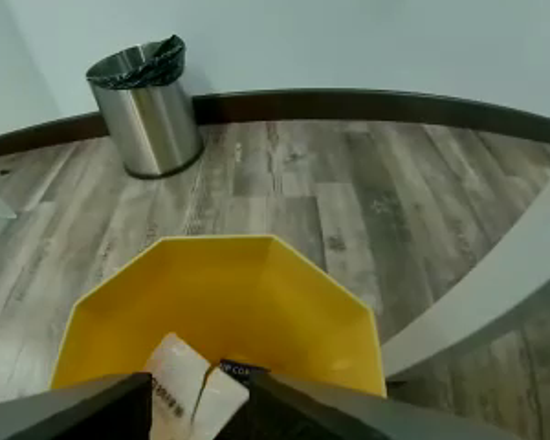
Query: Please report how much more distance separates the camera from the point at (33, 22) than from the yellow trash can seen at (250, 294). Round it.
Result: 26 centimetres, approximately.
Query: how far is it the point at (396, 248) to the yellow trash can seen at (250, 294)
Round it.
Result: It comes to 42 centimetres.
Query: Estimate the camera's range to the point at (215, 195). Round it.
Result: The camera is 65 centimetres from the point at (215, 195).
Query: So how far away from us is the point at (173, 323) in this picture? Round it.
Result: Roughly 25 centimetres from the viewpoint.
Query: Find the distance between the point at (312, 195) and the camera. Round it.
Result: Close to 67 centimetres.
Query: Tell me which of the point at (384, 369) and the point at (444, 158) is more distant from the lens.
Result: The point at (444, 158) lies farther out.
Query: does the point at (396, 248) sit further than 100 centimetres away from the lens
Result: No.
